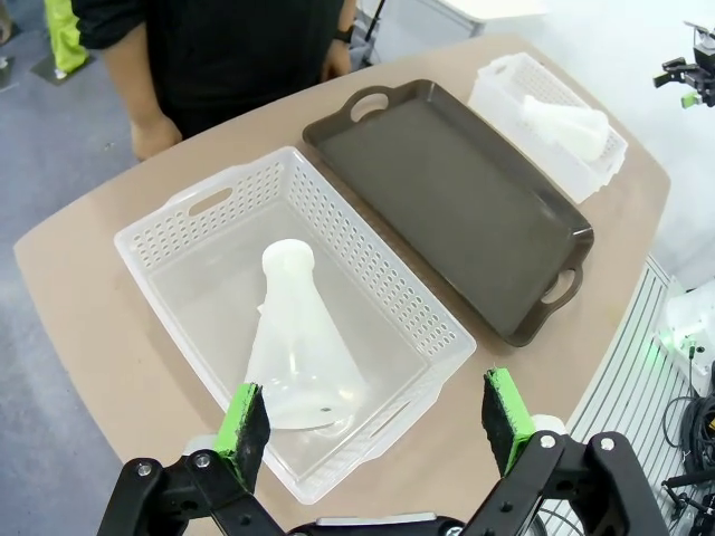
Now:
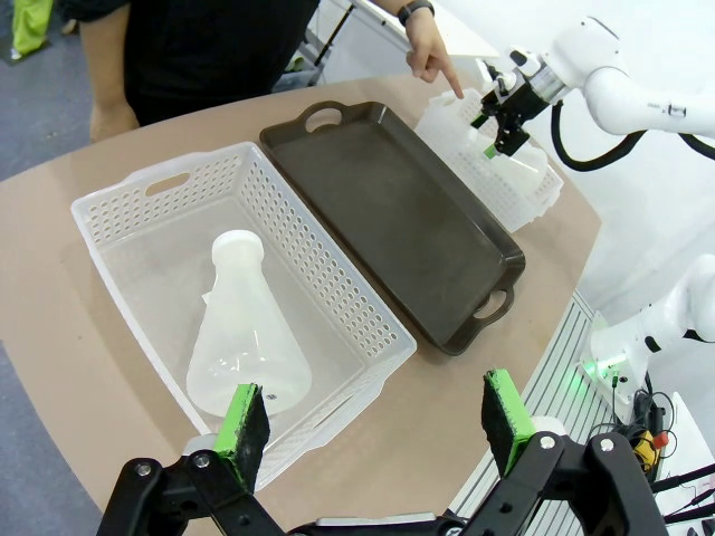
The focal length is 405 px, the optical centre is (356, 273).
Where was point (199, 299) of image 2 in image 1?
[254, 311]
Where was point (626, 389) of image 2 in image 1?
[703, 359]
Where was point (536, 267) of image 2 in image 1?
[606, 239]
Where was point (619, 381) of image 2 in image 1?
[696, 351]
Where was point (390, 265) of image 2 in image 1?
[450, 254]
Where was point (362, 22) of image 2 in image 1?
out of view
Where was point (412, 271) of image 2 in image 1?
[474, 259]
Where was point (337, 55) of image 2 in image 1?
[386, 28]
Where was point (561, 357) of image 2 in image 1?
[635, 332]
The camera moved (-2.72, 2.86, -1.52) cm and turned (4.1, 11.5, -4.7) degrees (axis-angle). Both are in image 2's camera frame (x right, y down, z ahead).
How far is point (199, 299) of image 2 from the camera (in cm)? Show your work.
In image 1: (254, 311)
Lens distortion: too large to triangulate
Estimated depth ≈ 38.7 cm
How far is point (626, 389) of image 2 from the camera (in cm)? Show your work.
In image 1: (703, 359)
Lens distortion: too large to triangulate
Estimated depth ≈ 82.1 cm
